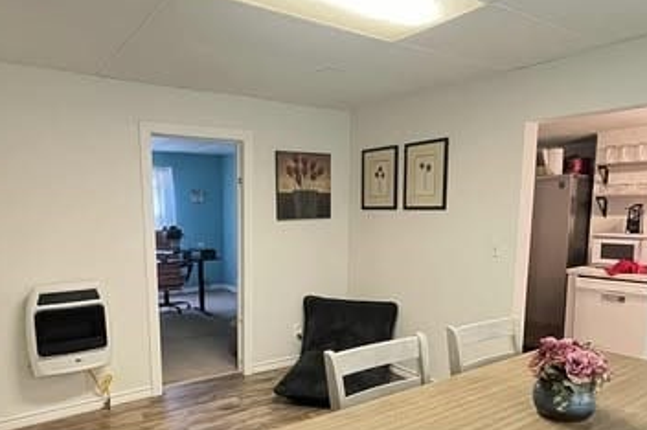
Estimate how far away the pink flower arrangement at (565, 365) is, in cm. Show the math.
Edge pixels: (532, 356), (609, 370)
True size ≈ 23.1 cm
Size in pixels = √((609 − 532)² + (370 − 356)²) = 78 px
Focal length ≈ 480 px
Depth = focal length × true size ÷ size in pixels = 480 × 23.1 ÷ 78 = 142.2 cm
